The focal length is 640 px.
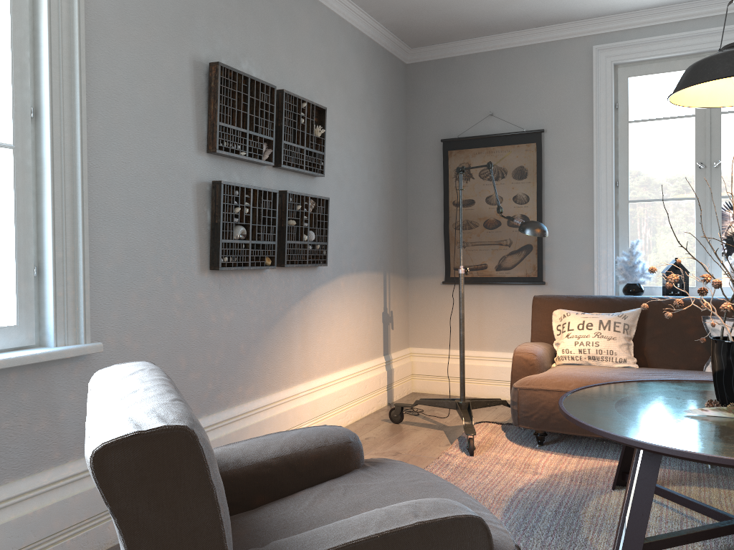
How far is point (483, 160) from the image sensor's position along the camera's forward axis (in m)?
4.83

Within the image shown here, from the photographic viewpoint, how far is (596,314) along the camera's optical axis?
12.6 ft

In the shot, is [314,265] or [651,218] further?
[651,218]

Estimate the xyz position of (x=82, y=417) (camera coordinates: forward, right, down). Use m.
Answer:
(2.32, -1.04, 0.53)

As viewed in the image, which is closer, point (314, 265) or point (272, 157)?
point (272, 157)

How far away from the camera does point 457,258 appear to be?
4949mm

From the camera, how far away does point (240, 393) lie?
10.4ft

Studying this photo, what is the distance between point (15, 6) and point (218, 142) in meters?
0.98

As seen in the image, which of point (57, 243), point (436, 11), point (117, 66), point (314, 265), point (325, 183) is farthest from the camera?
point (436, 11)

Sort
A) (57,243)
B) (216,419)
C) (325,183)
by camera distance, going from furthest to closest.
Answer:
(325,183)
(216,419)
(57,243)

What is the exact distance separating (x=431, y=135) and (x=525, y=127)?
0.75 m

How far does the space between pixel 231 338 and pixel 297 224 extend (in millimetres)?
783

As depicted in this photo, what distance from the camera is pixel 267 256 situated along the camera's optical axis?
3.27m

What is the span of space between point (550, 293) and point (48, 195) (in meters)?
3.51

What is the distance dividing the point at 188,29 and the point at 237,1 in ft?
1.45

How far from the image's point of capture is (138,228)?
2.57 metres

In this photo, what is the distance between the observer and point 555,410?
11.0ft

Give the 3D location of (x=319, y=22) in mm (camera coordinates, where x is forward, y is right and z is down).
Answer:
(3880, -291, -1517)

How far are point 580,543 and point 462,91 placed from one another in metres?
3.54

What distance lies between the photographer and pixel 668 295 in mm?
4195

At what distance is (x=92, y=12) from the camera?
2366 millimetres

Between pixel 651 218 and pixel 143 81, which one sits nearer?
pixel 143 81

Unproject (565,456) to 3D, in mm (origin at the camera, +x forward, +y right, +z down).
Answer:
(3364, 1053, 984)
